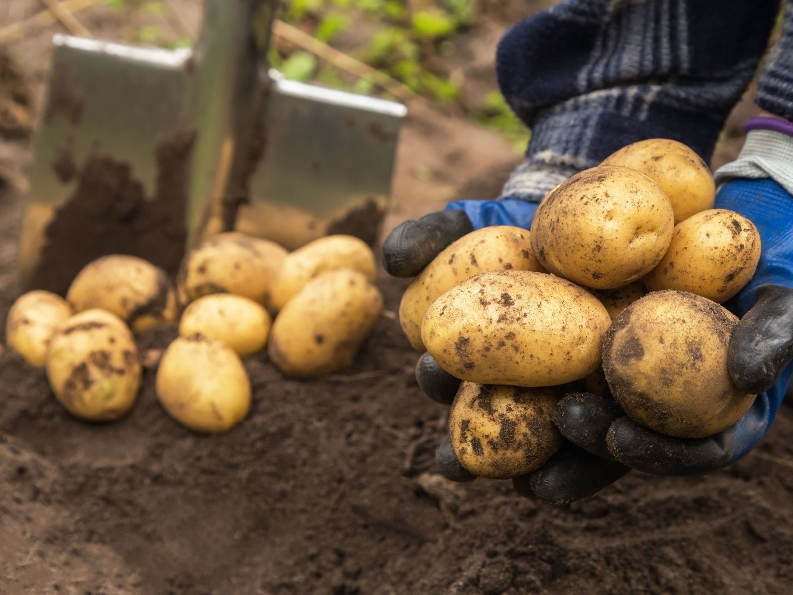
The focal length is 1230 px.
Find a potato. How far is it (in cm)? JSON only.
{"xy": [516, 329], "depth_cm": 54.8}
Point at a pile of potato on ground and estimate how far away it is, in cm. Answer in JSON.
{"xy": [207, 326], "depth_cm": 79.8}
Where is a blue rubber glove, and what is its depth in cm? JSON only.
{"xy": [753, 335], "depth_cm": 53.4}
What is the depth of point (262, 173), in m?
0.938
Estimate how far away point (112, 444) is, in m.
0.766
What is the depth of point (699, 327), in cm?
54.0
